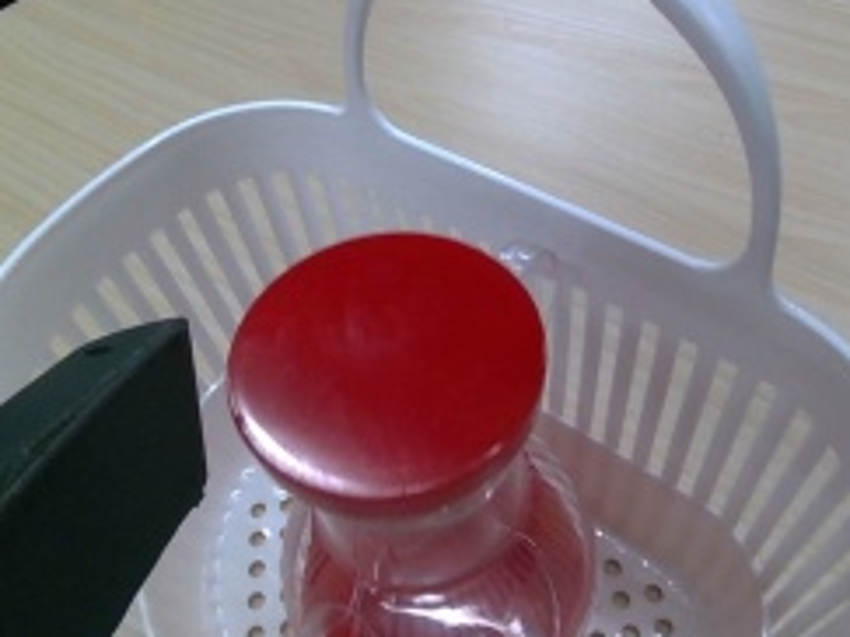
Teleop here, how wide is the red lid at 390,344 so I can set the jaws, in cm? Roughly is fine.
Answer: about 4 centimeters
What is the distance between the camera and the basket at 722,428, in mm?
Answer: about 154 millimeters
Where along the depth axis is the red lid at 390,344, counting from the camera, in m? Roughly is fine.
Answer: about 0.10 meters
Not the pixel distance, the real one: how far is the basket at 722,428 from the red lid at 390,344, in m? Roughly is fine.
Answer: about 0.08 meters
